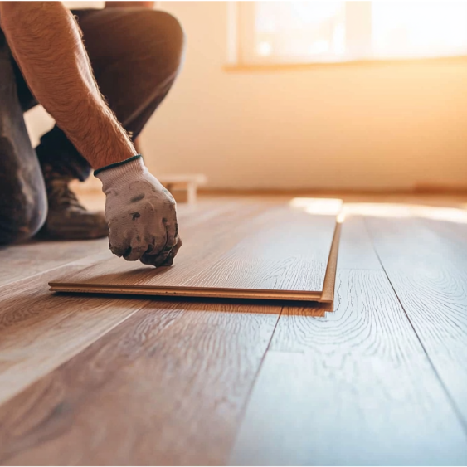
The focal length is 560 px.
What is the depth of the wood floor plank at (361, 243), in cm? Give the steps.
Endpoints: (358, 215), (358, 269)
Actual span ≈ 11.2 cm
Span in pixels = 269 - 215 = 54 px
Depth = focal length × actual span / span in pixels = 560 × 11.2 / 54 = 116.1 cm
